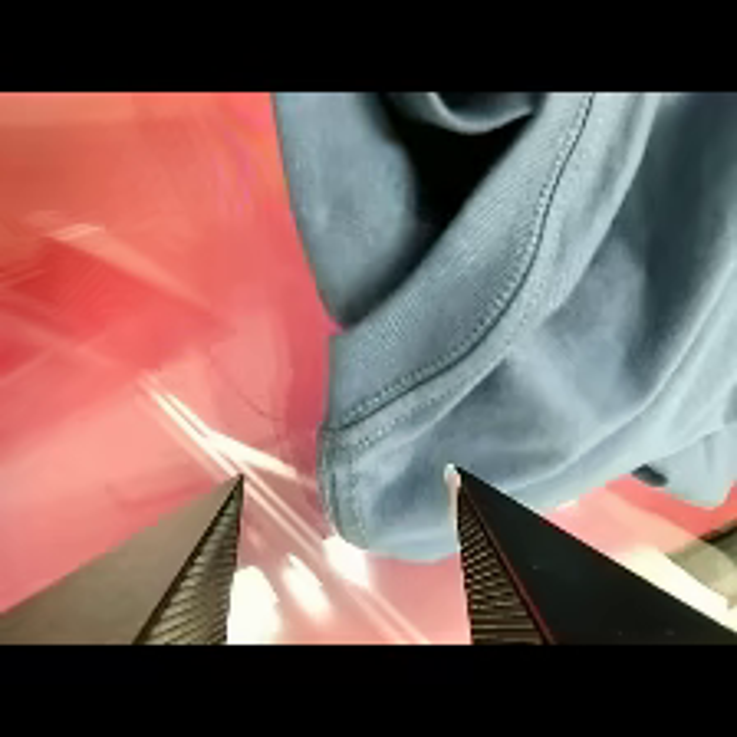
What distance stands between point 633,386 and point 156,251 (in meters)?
0.136

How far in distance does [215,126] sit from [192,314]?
4.2 centimetres

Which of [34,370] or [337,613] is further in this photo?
[337,613]

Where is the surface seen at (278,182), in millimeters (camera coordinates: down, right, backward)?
(-45, -15, -181)

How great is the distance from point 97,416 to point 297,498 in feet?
0.208

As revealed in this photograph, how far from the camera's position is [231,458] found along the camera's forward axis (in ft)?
0.662

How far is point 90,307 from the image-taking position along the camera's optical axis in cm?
16.9

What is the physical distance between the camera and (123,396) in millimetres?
180

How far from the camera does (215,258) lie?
0.180 meters

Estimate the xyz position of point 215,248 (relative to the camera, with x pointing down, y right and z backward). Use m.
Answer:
(-0.030, -0.029, -0.179)

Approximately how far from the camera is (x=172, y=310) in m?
0.179

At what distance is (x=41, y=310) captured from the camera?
6.44 inches

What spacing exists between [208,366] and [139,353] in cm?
1.7

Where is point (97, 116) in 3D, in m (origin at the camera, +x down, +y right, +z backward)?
(-0.052, -0.049, -0.156)

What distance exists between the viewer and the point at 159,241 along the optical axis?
6.75 inches

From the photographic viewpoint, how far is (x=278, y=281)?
190 mm

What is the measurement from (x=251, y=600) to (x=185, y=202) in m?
0.114

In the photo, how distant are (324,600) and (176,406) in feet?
0.282

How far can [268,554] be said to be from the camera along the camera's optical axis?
22.0 centimetres
